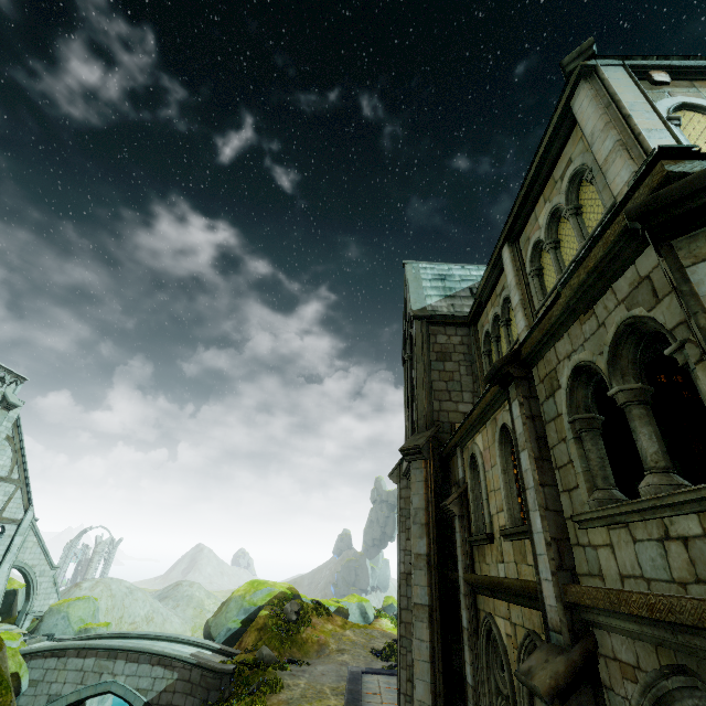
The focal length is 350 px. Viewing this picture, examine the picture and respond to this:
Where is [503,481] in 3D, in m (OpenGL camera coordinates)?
(3.01, -2.57, -7.05)

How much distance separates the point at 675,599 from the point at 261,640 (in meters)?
25.7

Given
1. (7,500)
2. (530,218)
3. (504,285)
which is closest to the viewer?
(530,218)

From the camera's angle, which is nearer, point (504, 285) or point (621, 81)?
point (621, 81)

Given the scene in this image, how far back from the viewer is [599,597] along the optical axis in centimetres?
380

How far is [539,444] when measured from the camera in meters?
5.47

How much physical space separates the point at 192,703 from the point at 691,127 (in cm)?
2799

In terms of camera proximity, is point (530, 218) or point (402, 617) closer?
point (530, 218)

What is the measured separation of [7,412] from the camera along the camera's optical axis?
66.5ft

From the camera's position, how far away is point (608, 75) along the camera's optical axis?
6750mm

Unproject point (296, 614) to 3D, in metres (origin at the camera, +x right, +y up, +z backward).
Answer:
(-3.79, -17.50, -23.58)

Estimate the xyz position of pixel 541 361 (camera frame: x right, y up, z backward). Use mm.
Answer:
(3099, -136, -5816)

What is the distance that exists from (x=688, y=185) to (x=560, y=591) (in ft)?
15.3

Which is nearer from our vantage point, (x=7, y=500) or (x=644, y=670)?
(x=644, y=670)

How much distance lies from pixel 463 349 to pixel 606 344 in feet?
33.0

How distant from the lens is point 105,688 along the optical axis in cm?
1772

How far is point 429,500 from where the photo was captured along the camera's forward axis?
1100 cm

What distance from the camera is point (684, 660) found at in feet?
9.96

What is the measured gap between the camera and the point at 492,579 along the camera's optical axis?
6871mm

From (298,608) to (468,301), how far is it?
75.3ft

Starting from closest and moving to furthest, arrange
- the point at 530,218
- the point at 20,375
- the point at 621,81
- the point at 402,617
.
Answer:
the point at 621,81 < the point at 530,218 < the point at 402,617 < the point at 20,375

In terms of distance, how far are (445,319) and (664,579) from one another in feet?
39.6

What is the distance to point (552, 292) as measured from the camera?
833 centimetres
